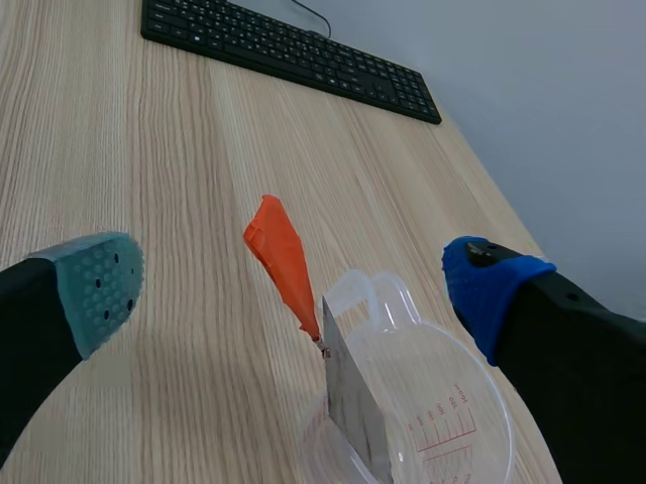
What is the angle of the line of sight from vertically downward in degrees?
46
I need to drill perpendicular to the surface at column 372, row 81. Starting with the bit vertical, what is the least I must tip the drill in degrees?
5
